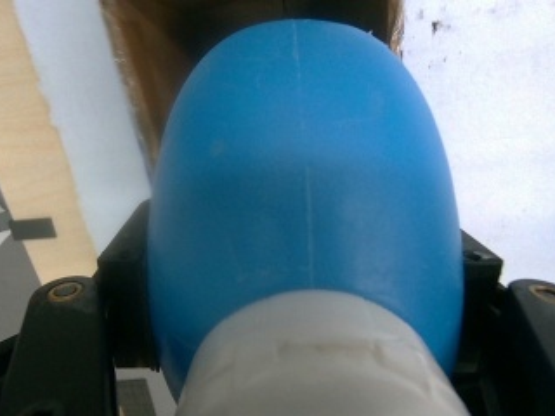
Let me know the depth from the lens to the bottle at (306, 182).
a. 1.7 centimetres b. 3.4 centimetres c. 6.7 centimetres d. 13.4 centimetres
c
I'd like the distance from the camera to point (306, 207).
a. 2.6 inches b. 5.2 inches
a
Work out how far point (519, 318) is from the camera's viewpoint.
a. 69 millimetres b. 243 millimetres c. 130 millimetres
a
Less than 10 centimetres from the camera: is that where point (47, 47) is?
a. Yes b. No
b
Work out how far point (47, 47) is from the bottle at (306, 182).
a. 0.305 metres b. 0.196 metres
a
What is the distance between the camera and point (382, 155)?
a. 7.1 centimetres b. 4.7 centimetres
a
